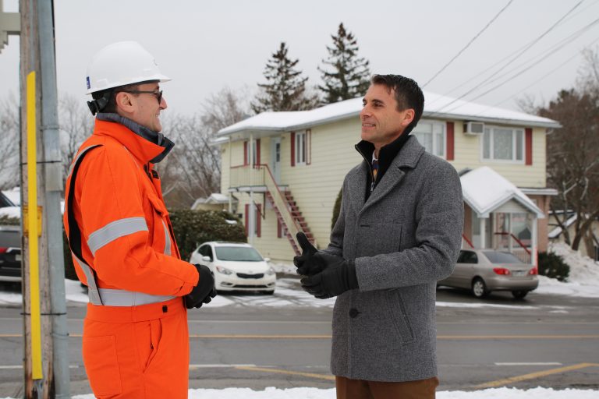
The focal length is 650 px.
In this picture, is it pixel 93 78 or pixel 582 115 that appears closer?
pixel 93 78

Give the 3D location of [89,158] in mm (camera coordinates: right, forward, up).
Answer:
(-872, 2707, 170)

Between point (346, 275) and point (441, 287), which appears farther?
point (441, 287)

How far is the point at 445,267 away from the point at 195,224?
2134 cm

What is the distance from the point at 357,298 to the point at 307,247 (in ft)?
1.06

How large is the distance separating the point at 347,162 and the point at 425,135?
10.6ft

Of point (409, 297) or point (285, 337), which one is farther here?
point (285, 337)

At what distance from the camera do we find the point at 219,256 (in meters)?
18.3

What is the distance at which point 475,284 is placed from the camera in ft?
62.3

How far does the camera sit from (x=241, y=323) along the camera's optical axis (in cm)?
1227

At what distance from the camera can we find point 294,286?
806 inches

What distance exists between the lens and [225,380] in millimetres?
7422

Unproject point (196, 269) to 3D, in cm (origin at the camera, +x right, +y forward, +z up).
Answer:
(-46, 291, -31)

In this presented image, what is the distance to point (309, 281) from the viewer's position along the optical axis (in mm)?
2900

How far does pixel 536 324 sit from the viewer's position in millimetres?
13461

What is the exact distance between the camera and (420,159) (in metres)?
3.00

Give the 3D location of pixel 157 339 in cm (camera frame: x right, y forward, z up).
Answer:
(-60, 276, -59)

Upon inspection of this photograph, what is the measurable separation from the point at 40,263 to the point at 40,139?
1028 mm

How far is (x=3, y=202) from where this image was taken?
36.6m

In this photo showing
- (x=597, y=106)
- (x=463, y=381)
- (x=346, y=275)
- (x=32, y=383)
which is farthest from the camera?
(x=597, y=106)

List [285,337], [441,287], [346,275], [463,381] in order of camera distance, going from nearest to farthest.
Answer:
[346,275] → [463,381] → [285,337] → [441,287]

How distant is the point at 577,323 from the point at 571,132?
2159 cm

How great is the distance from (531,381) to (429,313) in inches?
219
